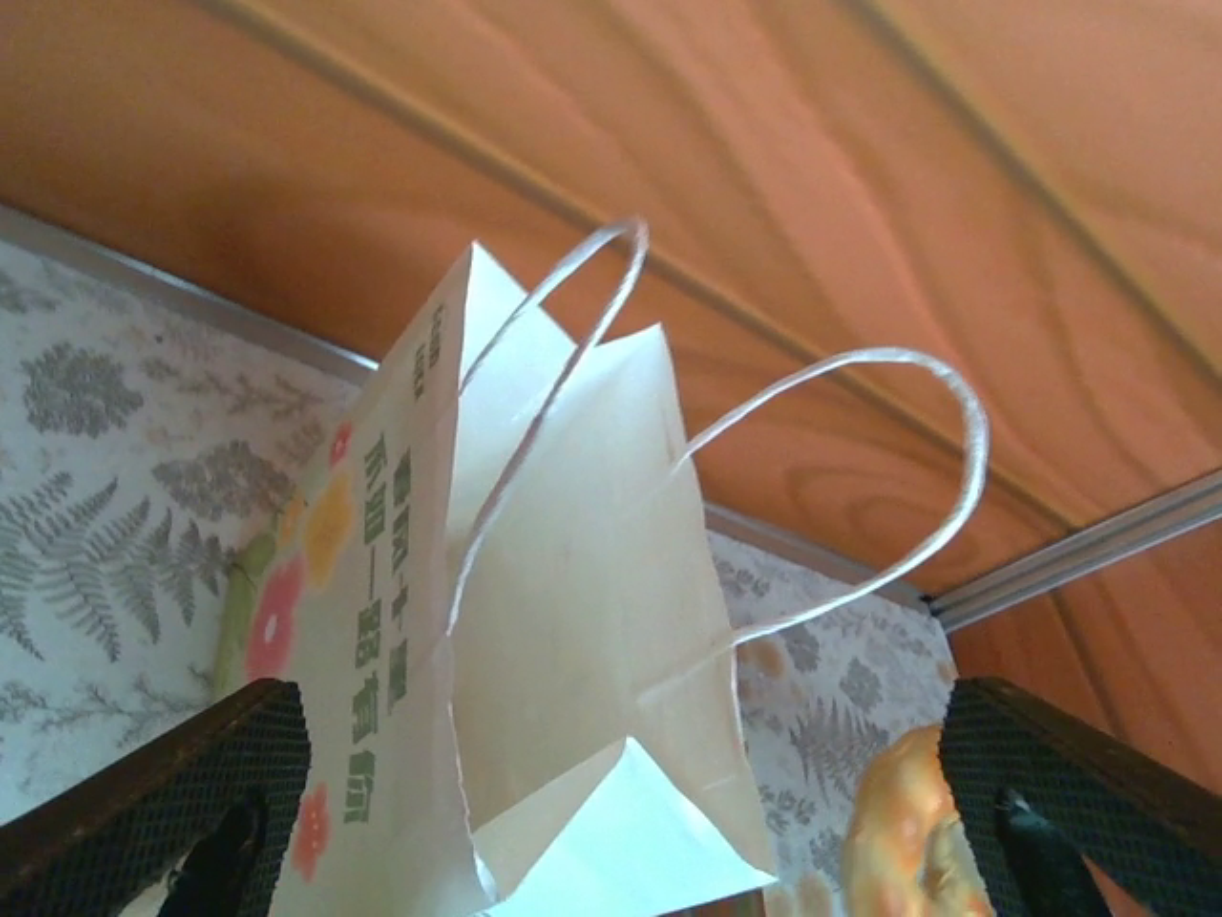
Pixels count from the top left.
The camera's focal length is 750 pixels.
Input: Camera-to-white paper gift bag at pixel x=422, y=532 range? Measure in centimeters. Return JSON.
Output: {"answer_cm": 21.5}
